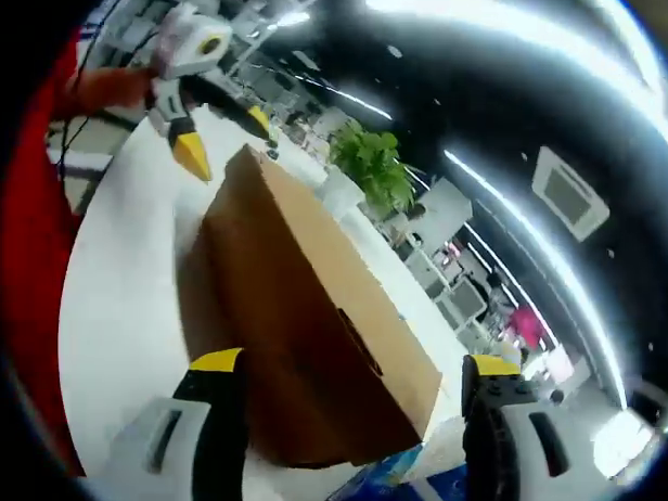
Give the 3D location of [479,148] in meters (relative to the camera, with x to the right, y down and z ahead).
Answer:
(2.071, -1.500, 2.557)

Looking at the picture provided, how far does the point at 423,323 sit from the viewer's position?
0.66m

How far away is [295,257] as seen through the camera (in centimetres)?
13.9

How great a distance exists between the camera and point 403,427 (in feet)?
0.26

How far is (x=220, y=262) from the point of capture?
193 mm

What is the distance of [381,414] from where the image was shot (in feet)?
0.28

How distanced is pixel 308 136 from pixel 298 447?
1.93 m

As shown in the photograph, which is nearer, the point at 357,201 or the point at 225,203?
the point at 225,203

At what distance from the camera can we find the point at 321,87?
450.1cm

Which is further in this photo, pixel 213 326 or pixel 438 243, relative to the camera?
pixel 438 243

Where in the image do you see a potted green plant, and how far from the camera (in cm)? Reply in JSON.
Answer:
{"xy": [373, 164], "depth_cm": 69.0}

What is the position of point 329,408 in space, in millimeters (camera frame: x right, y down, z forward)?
(-4, 83, 100)

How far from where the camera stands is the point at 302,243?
14.6cm

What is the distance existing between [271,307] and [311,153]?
1.83 metres

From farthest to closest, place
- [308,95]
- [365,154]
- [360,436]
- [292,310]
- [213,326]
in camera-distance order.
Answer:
[308,95]
[365,154]
[213,326]
[292,310]
[360,436]

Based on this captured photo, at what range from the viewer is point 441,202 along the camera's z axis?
482.6cm

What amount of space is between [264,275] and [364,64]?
4464mm

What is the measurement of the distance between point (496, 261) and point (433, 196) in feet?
6.92
